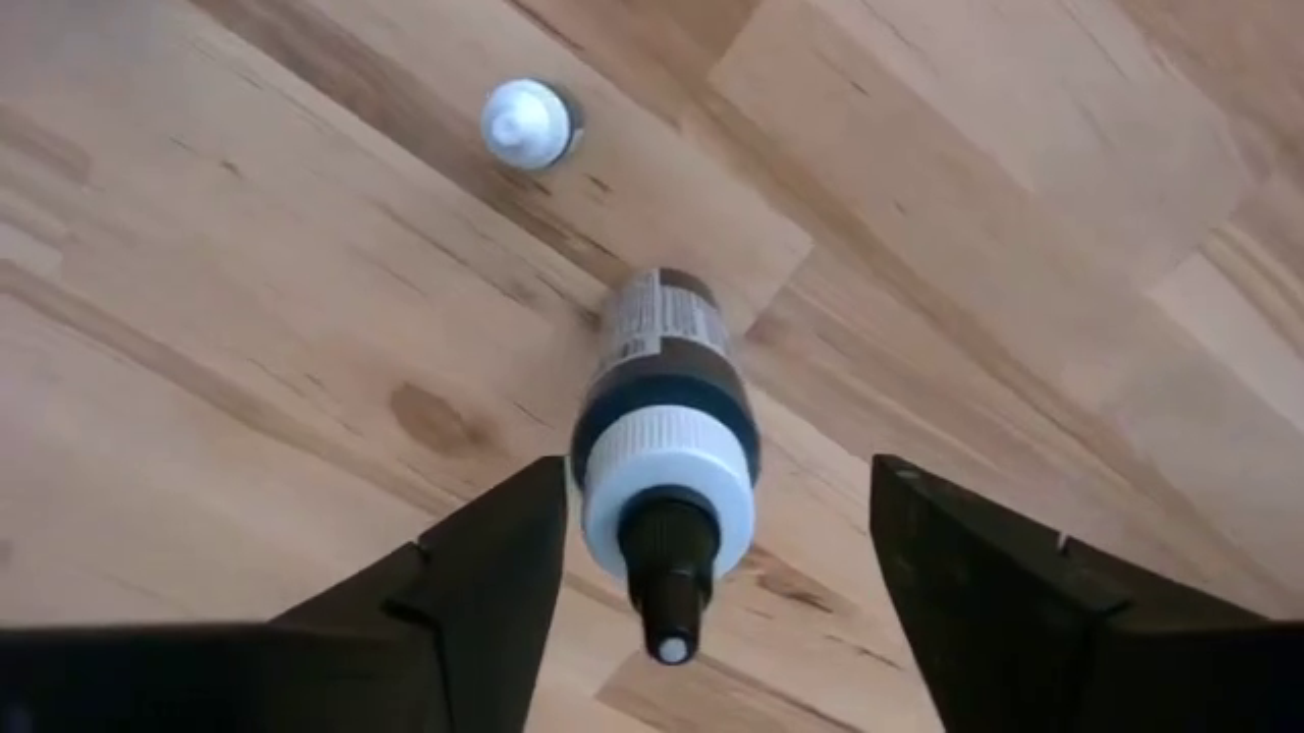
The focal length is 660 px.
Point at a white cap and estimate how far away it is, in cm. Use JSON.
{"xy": [526, 125], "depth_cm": 12.7}
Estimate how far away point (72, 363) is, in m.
0.190
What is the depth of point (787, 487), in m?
0.209
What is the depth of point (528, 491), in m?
0.090
